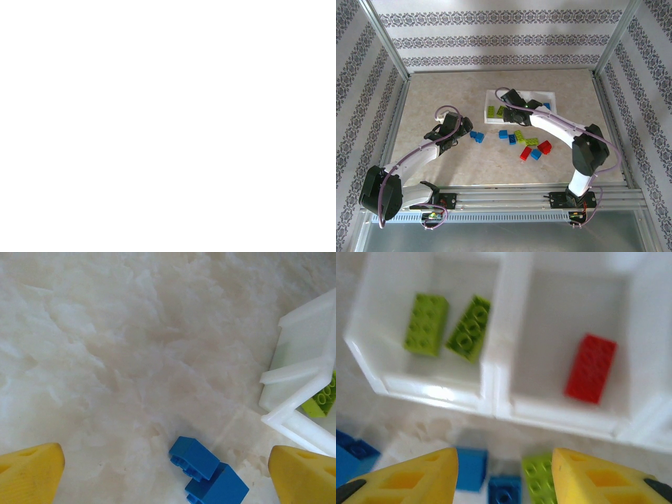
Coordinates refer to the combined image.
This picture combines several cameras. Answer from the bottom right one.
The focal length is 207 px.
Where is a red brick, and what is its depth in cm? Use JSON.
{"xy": [591, 368], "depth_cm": 19.7}
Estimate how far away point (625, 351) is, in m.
0.191
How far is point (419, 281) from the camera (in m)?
0.224
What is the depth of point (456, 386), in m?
0.183
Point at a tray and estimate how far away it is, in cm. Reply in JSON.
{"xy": [493, 383], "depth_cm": 15.9}
